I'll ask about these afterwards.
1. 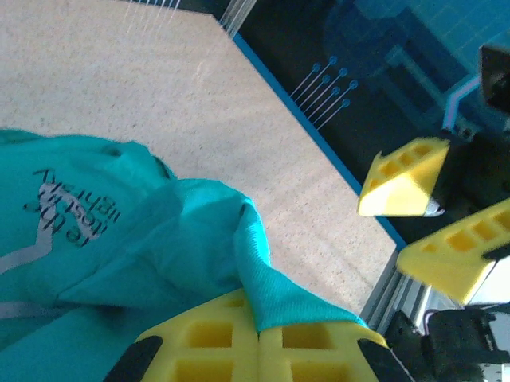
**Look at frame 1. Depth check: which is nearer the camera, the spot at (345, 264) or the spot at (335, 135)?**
the spot at (345, 264)

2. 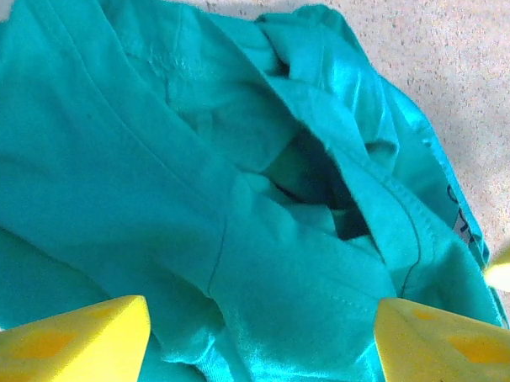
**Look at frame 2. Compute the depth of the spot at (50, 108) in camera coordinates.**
127 mm

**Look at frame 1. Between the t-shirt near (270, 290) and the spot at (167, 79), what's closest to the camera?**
the t-shirt near (270, 290)

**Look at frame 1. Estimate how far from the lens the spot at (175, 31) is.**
626 mm

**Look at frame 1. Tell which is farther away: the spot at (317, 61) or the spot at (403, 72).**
the spot at (317, 61)

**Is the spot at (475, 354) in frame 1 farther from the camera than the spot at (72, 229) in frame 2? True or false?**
true

